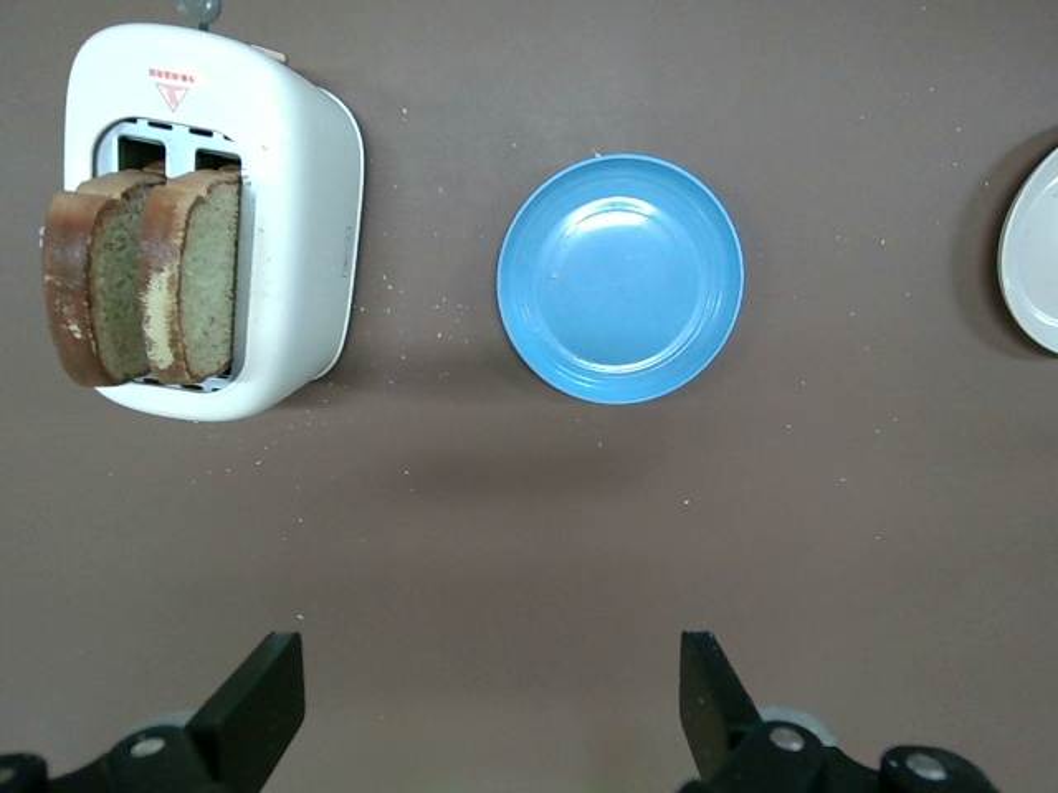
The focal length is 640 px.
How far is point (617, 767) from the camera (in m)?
0.666
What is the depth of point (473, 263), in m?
0.532
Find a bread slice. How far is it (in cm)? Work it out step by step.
Location: (93, 222)
Opposite edges: (88, 385), (107, 175)
Size in the image = √((107 - 88)² + (385 - 175)²) = 211 px
True size ≈ 10.7 cm
Depth = focal length × true size / size in the image = 640 × 10.7 / 211 = 32.5 cm
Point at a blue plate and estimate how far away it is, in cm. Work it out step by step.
Location: (619, 280)
Opposite edges: (620, 156), (620, 402)
Size in the image = 402 - 156 = 246 px
True size ≈ 19.7 cm
Depth = focal length × true size / size in the image = 640 × 19.7 / 246 = 51.3 cm
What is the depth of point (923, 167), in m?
0.523
